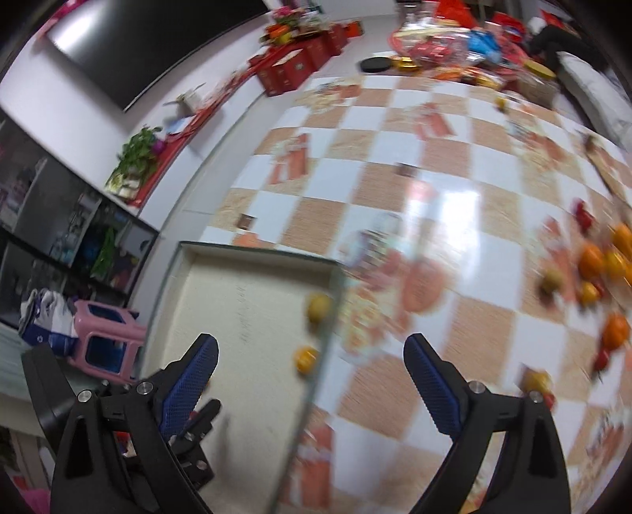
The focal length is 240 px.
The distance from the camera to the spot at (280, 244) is 26.5cm.
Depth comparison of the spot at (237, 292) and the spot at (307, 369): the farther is the spot at (237, 292).
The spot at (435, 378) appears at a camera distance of 7.7cm.
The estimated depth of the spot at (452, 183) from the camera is 21.7cm.
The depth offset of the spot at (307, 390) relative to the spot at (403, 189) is -7.2cm.
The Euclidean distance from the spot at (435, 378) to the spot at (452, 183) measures 22.0cm.
